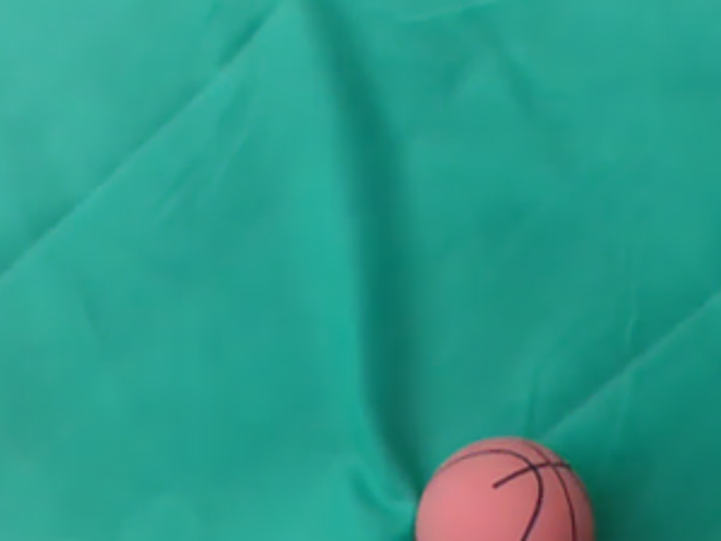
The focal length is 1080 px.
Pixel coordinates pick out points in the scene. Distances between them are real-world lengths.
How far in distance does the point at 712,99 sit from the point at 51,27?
0.249 m

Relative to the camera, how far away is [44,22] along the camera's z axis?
43.5 cm

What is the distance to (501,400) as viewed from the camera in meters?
0.392

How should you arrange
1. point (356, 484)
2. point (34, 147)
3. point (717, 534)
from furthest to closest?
point (34, 147)
point (356, 484)
point (717, 534)

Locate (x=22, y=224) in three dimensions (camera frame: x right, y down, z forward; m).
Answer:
(-0.126, -0.017, 0.435)

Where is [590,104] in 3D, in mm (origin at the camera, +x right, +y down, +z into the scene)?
(83, -61, 390)

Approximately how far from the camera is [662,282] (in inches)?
15.02

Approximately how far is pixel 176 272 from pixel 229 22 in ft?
0.313

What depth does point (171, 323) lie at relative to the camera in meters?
0.420

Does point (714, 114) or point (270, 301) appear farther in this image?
point (270, 301)

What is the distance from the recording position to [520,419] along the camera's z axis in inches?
15.36

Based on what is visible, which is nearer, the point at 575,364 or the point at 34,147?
the point at 575,364

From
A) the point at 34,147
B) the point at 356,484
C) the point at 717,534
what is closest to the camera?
the point at 717,534

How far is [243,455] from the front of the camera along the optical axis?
41.2 cm

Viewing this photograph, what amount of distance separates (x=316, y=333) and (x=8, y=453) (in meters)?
0.126

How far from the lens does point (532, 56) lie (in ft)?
1.298

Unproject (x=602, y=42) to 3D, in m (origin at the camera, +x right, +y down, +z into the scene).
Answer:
(0.088, -0.083, 0.390)

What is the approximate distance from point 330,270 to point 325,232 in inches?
0.57

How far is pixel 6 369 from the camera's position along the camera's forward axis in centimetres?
43.4

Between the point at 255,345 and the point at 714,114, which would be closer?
the point at 714,114

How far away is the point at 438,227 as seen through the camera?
400 millimetres

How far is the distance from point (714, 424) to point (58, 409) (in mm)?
245

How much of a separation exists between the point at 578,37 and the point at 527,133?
0.039 metres
